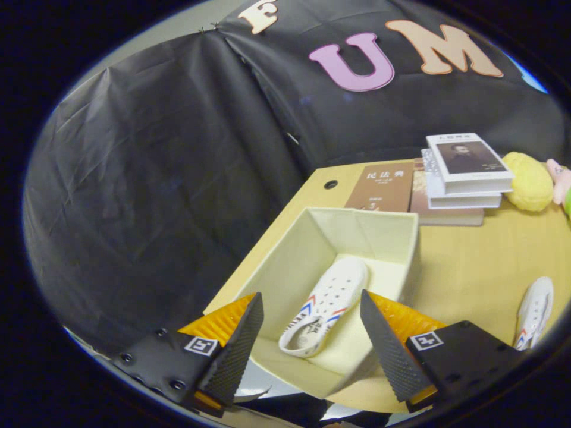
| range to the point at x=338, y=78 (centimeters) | 59 |
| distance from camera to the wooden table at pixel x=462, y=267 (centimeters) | 23 |
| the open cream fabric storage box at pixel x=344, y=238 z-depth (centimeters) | 34 |
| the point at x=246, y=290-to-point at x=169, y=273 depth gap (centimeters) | 33 |
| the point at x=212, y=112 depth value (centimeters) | 66 |
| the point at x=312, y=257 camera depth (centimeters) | 35 |
